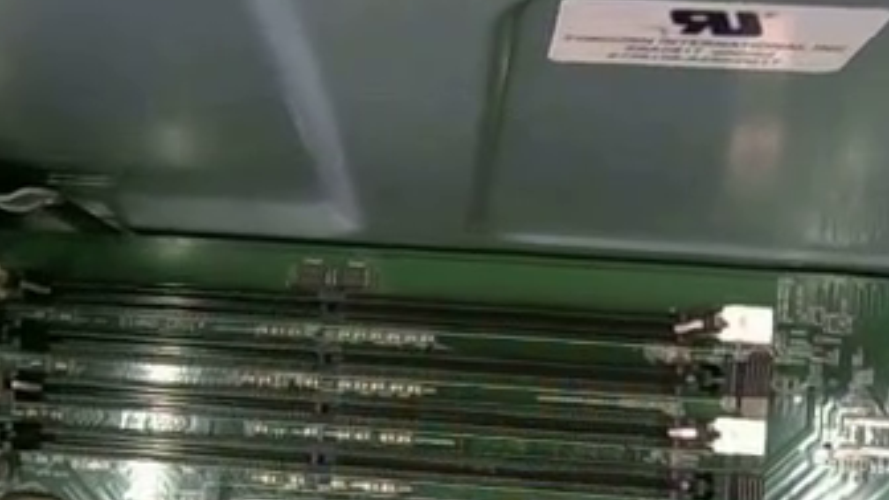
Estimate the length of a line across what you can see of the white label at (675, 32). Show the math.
Actual span ≈ 3.0 cm
Edge pixels: (557, 28), (869, 41)
Apparent span = √((869 − 557)² + (41 − 28)²) = 312 px
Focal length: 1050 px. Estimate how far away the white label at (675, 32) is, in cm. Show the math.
Depth = focal length × actual span ÷ apparent span = 1050 × 3.0 ÷ 312 = 10.1 cm
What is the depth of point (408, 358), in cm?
21.2
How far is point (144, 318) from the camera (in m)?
0.22
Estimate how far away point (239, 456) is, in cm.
21.4
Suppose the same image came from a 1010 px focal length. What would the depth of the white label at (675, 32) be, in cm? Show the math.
Depth = focal length × actual span ÷ apparent span = 1010 × 3.0 ÷ 312 = 9.7 cm
